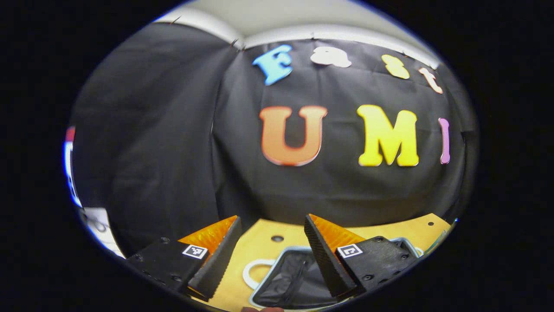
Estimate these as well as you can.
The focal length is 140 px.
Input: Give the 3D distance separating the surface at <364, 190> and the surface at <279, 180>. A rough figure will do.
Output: About 368 mm.
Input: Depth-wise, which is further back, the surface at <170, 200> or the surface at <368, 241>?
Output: The surface at <170, 200>.
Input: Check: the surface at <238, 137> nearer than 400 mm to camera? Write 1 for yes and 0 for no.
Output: 0
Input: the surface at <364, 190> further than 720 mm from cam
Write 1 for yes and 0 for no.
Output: 0
